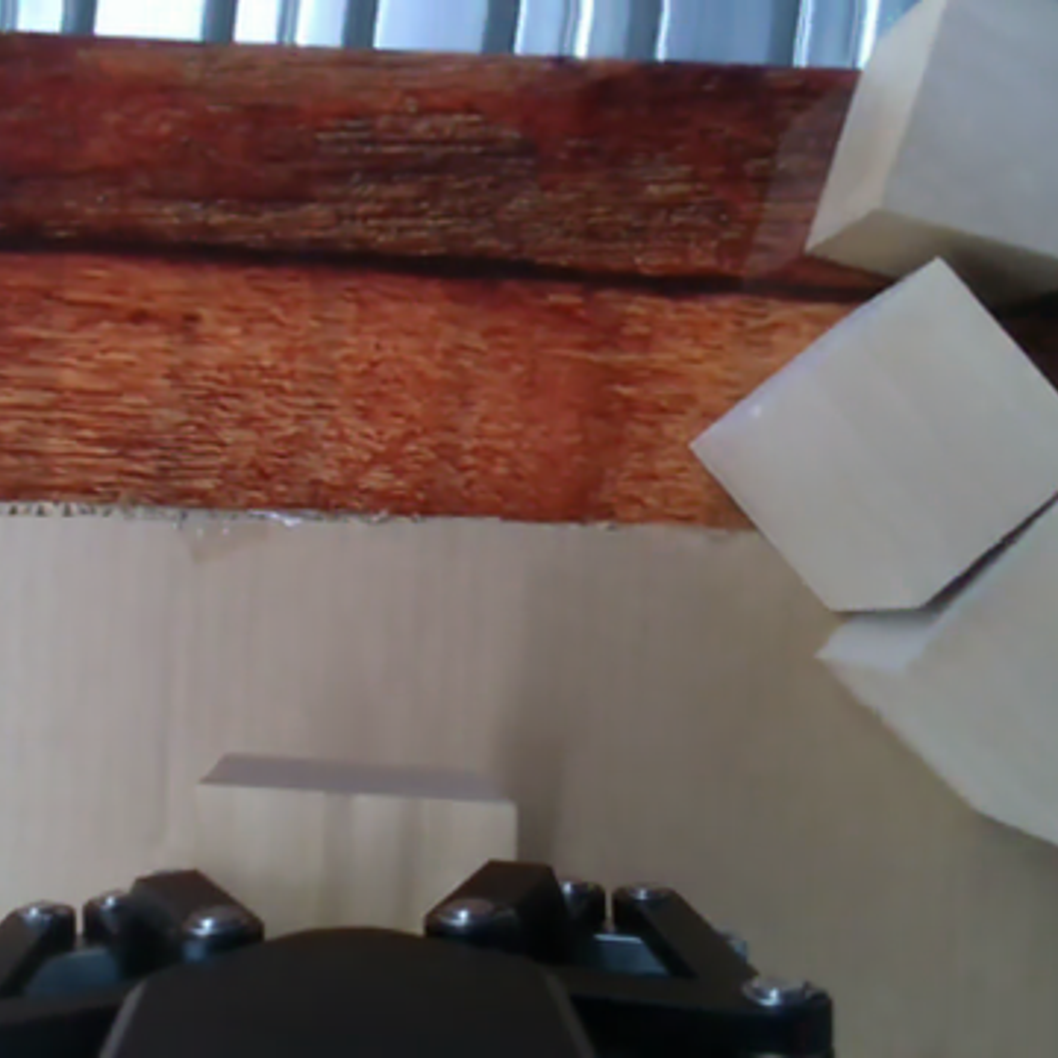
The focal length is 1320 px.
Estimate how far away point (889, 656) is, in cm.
32.8
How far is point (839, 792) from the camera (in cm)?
37.4
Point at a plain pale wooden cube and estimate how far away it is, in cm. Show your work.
Pixel: (903, 445)
Endpoints: (777, 548), (1017, 349)
Size in the image = sqrt((1017 - 777)^2 + (548 - 349)^2) = 312 px
True size: about 7.9 cm
Distance from the camera = focal length * true size / size in the image = 1320 * 7.9 / 312 = 33.4 cm
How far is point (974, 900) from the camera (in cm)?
37.4
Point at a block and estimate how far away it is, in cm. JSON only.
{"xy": [1053, 677], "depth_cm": 31.3}
